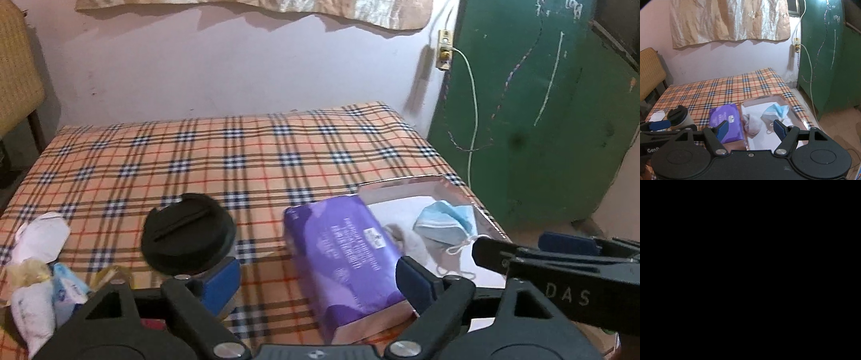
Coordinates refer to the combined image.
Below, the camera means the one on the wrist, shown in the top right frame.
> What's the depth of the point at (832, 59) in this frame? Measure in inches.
20.7
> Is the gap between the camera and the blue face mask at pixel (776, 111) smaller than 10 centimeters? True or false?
false
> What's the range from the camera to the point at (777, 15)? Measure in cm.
74.8
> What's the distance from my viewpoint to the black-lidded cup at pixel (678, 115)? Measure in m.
0.249
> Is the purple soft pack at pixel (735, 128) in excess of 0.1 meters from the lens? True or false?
true
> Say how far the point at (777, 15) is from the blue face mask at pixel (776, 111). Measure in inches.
37.4
